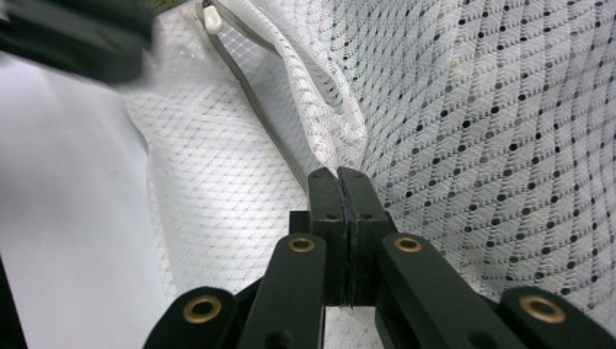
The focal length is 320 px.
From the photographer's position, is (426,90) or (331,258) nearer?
(331,258)

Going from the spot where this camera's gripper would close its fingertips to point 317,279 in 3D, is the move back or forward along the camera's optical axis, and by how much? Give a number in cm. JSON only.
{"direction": "back", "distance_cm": 5.2}

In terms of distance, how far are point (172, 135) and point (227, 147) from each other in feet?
0.122

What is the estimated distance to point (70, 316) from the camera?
16.0 cm

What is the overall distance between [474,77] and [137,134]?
0.215m

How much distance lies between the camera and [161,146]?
20.0 cm

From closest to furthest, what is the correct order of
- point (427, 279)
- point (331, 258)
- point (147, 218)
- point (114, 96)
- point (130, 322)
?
point (427, 279) → point (331, 258) → point (130, 322) → point (147, 218) → point (114, 96)

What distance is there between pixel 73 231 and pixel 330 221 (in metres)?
0.175

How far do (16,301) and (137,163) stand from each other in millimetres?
94

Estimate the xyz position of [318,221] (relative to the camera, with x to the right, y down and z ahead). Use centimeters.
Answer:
(0.3, 1.2, 8.2)

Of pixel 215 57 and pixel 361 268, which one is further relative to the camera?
pixel 215 57

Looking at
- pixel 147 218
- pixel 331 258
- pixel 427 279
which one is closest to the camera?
pixel 427 279

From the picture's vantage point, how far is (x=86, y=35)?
4.21 inches

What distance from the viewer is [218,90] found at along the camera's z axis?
207 mm

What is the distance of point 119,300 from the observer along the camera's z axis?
0.532ft

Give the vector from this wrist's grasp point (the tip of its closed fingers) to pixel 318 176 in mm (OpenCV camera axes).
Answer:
(-5, -6, 2)

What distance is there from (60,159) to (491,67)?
0.890ft

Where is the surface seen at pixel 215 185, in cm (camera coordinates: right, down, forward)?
(-5.4, 0.7, 18.8)

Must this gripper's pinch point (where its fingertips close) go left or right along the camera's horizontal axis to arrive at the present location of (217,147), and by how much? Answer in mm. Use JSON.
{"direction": "left", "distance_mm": 66}

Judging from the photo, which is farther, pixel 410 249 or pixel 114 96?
pixel 114 96

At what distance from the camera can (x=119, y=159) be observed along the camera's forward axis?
20.4 cm

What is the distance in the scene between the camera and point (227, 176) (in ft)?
0.624

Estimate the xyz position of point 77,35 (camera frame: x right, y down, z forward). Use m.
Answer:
(-0.077, -0.047, 0.106)

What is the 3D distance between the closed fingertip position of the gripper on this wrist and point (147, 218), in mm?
126

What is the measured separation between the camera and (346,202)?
0.091m

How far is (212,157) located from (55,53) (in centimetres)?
9.7

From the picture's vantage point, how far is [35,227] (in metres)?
0.185
